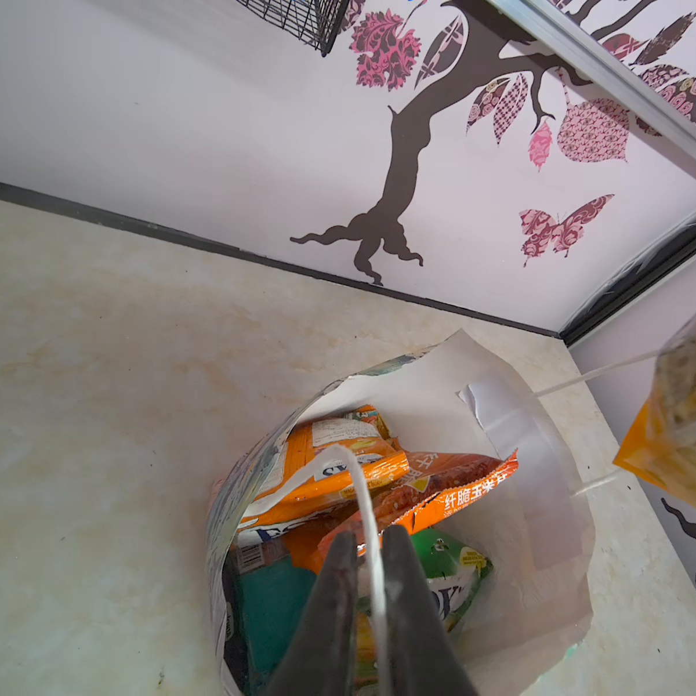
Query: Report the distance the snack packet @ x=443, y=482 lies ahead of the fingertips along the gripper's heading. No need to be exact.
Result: 11 centimetres
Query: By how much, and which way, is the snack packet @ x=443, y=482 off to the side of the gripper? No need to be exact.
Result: Right by 5 centimetres
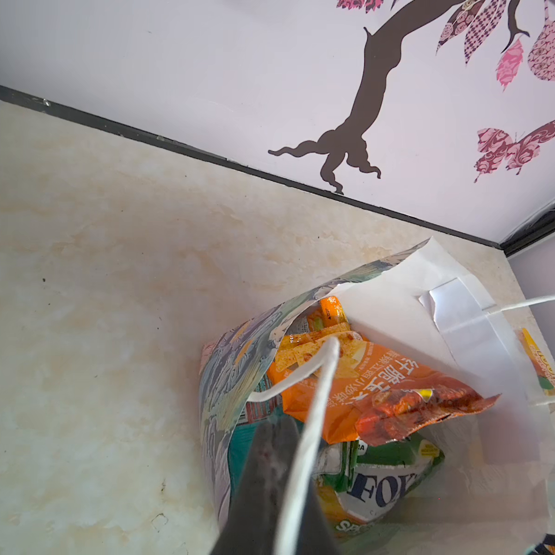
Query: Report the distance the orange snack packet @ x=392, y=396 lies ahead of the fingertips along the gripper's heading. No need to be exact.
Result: 8 centimetres
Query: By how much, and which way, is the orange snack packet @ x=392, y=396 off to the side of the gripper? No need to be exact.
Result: Right by 8 centimetres
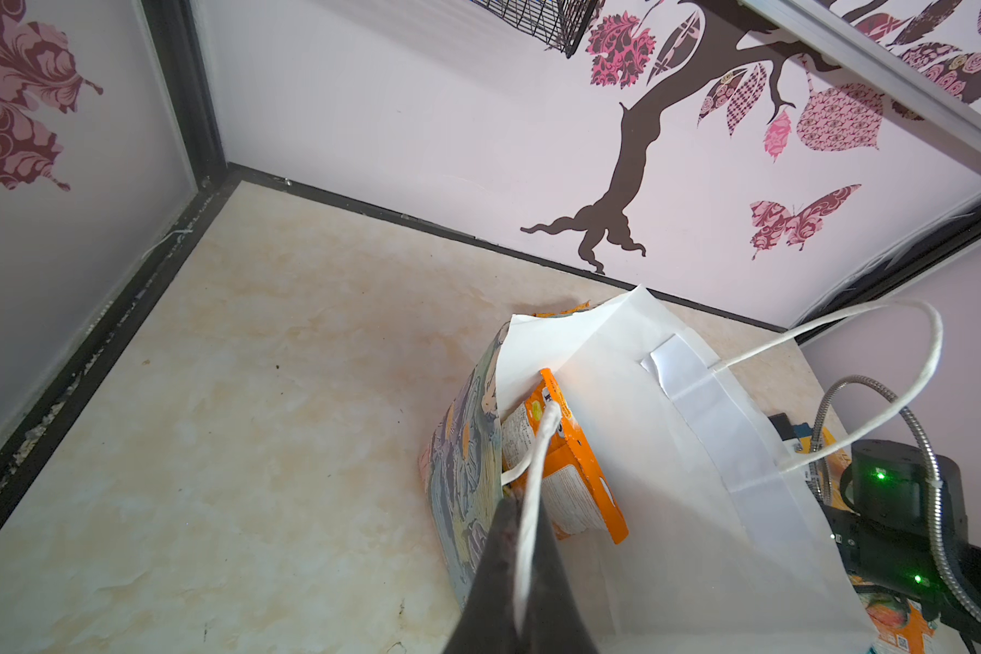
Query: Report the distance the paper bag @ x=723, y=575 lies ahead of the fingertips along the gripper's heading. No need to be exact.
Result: 8 centimetres
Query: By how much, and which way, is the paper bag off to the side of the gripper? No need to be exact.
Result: Right by 14 centimetres
